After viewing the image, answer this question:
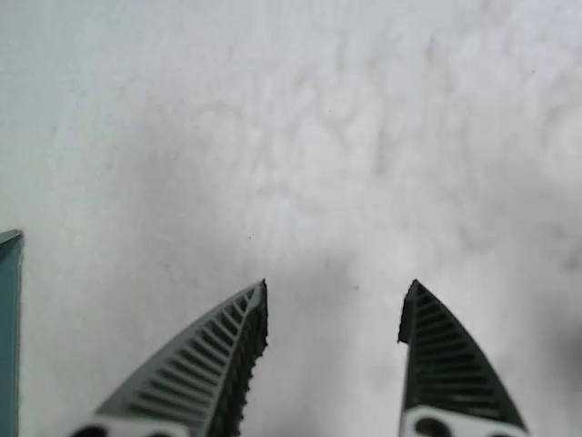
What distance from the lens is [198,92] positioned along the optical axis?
17.0 cm

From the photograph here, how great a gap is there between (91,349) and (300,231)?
0.094 m

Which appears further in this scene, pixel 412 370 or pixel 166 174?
pixel 166 174

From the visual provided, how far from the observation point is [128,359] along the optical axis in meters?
0.158

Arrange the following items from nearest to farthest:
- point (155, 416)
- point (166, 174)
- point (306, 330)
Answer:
1. point (155, 416)
2. point (306, 330)
3. point (166, 174)

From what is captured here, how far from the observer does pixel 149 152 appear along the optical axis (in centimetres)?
17.1

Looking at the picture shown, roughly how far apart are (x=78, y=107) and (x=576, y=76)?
0.634 feet

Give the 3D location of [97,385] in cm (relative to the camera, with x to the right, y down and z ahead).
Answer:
(-7.1, 6.6, 16.0)

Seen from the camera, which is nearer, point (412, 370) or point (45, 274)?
point (412, 370)

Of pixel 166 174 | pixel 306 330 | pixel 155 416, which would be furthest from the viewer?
pixel 166 174

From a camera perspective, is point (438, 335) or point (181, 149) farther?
point (181, 149)

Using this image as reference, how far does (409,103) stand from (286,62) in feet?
0.165

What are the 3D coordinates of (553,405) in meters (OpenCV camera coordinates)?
(0.083, 0.059, 0.126)

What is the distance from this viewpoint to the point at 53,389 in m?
0.163

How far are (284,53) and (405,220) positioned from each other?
0.265ft

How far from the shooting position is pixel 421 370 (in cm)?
8.5

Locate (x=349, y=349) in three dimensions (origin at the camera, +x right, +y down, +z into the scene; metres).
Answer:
(0.023, 0.046, 0.141)

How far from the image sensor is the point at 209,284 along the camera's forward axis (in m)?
0.155

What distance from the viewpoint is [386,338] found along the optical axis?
13.9 centimetres

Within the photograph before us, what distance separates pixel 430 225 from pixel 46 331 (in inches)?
6.09

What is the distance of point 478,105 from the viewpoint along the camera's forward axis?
14.4 cm

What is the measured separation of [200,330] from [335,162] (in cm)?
8.0

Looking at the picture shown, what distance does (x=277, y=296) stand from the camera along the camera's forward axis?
14.9 centimetres
